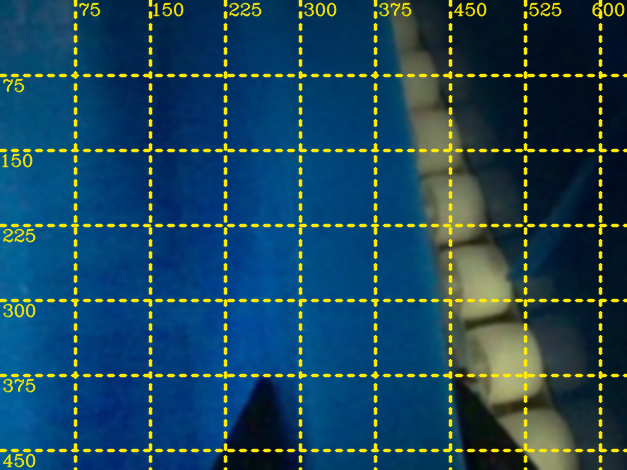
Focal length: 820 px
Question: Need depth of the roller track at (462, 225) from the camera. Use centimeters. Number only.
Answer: 31

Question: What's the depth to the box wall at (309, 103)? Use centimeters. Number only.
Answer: 8

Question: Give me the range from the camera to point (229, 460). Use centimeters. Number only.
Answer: 8

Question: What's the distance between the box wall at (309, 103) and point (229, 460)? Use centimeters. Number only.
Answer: 4

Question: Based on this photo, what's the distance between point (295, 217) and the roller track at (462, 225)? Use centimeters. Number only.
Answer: 24

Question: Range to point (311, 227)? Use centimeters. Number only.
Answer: 8

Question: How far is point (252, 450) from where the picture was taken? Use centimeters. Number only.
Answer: 8

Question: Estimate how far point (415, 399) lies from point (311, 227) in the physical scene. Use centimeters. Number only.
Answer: 2

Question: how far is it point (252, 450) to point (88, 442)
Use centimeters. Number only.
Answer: 15

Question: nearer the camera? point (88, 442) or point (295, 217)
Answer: point (295, 217)

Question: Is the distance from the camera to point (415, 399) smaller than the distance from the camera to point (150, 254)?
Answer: Yes.

